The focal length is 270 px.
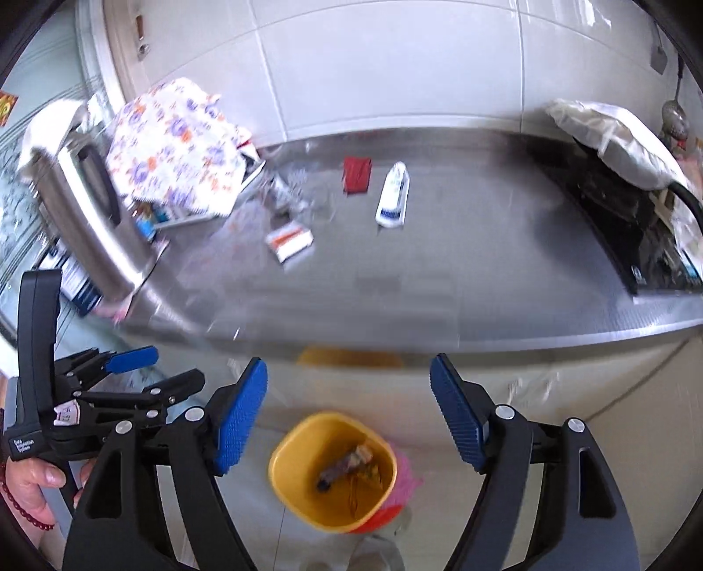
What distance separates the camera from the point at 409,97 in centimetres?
47.8

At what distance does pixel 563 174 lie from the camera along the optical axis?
41.9cm

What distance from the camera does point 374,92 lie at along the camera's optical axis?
0.483 metres

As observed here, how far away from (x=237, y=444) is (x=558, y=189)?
0.579 m

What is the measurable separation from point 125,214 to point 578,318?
665 millimetres

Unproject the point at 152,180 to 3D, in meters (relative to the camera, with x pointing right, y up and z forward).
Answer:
(-0.434, 0.237, 0.437)

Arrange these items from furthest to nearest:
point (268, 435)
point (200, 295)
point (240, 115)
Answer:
1. point (268, 435)
2. point (240, 115)
3. point (200, 295)

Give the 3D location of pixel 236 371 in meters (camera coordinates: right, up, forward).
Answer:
(-0.196, -0.141, 0.417)

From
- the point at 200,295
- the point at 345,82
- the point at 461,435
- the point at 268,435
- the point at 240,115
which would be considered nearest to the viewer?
the point at 461,435

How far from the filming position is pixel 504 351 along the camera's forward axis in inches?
8.41

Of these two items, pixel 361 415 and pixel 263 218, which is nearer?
pixel 263 218

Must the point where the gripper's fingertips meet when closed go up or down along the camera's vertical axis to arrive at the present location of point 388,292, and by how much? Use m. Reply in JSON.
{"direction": "up", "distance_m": 0.033}

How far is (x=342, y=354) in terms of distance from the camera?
9.90 inches

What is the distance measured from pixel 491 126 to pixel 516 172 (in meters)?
0.156

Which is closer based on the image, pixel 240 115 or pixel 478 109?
pixel 478 109

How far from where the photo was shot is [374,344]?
24.0 cm

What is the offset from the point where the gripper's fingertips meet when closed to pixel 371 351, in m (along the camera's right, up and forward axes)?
(0.018, -0.020, 0.111)

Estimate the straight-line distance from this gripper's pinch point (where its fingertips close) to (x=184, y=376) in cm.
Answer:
12.6

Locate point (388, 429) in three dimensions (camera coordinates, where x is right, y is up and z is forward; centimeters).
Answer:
(8.8, -33.2, 57.3)

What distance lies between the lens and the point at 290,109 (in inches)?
20.96

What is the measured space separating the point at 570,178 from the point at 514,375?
461 mm

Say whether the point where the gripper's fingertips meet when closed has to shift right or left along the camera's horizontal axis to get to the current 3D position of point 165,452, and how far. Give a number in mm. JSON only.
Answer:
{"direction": "left", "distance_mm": 59}

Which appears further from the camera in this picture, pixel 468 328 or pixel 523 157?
pixel 523 157

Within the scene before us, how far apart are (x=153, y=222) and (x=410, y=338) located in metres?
0.613

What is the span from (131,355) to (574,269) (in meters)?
0.486

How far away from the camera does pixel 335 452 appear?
0.576 meters

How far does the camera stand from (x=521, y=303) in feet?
0.775
